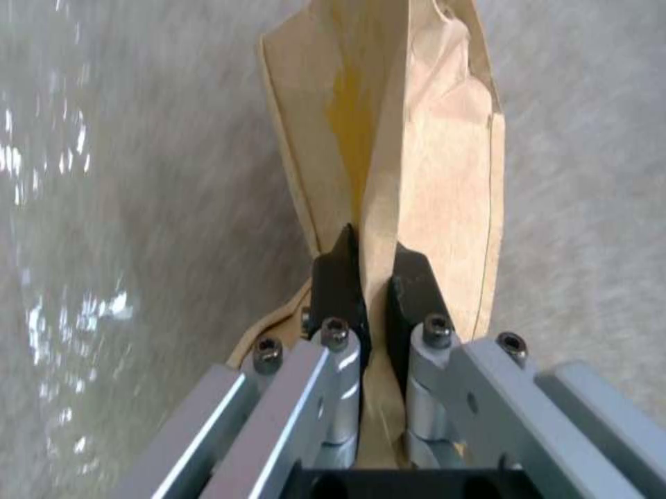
Need to know the nearer one: the surface at column 627, row 235 or the surface at column 269, row 141.

surface at column 269, row 141

Work out how far the surface at column 559, row 190 is from the camera's viewpoint. Report lengths in mm. A rough figure will do. Leave out the unit.

278

Pick the farther one: the surface at column 216, row 248 or the surface at column 369, row 116.

surface at column 216, row 248

Can you tell how far the surface at column 145, row 75 is from the camera? Report lengths in mm. A rough figure will do. Leave out the unit.

191

Can you estimate how far the surface at column 369, row 116 is from the surface at column 559, row 190? Report lengths in mm. A rough figure will do. Leave out the unit.

228

Determine the distance from the surface at column 627, row 235 to the surface at column 145, row 75. Report lengths in mm. A rough figure will do. Leave out the unit.

376

